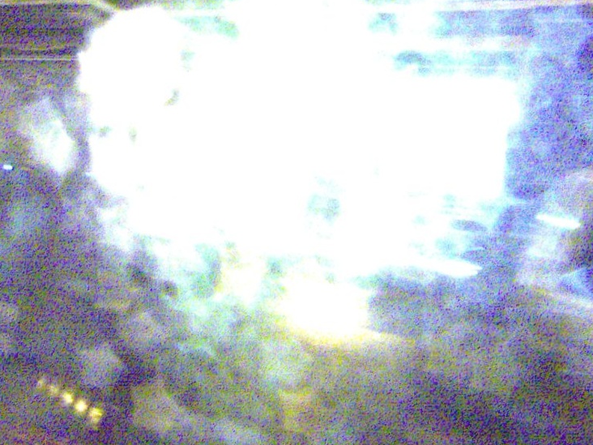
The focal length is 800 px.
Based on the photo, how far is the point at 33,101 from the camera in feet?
52.6

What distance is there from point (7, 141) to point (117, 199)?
6.78 metres

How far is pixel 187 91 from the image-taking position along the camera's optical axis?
46.1 ft

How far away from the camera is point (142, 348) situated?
4.31 meters

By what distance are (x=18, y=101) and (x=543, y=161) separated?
32.7 feet

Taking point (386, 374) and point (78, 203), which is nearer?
point (386, 374)

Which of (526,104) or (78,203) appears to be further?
(526,104)

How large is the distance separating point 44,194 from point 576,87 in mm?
6724

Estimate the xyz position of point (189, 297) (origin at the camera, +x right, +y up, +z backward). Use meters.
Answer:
(-0.26, -0.17, -1.89)

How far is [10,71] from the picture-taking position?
1468 cm

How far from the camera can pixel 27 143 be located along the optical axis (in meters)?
14.0

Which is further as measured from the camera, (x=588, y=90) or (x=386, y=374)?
(x=588, y=90)

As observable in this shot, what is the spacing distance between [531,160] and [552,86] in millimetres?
944

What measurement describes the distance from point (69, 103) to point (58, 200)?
8363 mm

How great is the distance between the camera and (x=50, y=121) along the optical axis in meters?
13.9

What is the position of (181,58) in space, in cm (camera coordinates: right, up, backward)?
(-194, 259, -1306)

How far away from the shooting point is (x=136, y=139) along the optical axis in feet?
43.3

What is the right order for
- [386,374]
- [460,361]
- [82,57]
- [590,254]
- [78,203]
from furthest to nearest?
[82,57]
[78,203]
[590,254]
[386,374]
[460,361]

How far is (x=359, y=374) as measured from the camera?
11.7ft

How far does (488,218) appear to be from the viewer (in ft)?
36.2

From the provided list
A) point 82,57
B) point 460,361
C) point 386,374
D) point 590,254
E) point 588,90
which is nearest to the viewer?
point 460,361

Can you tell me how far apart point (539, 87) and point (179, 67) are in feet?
17.9

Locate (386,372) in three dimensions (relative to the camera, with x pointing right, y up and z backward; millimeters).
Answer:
(372, -628, -3596)
